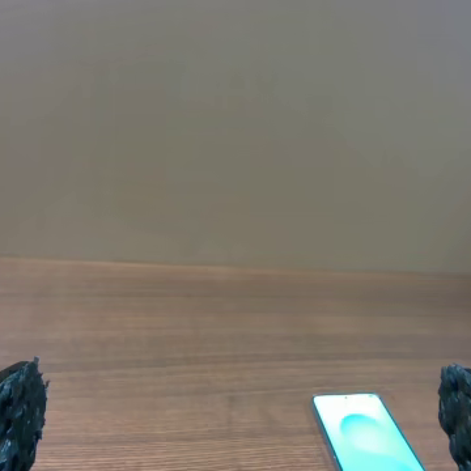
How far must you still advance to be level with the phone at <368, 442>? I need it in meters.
~0.172 m
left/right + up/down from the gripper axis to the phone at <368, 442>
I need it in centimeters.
right: 10.0 cm, down: 24.0 cm
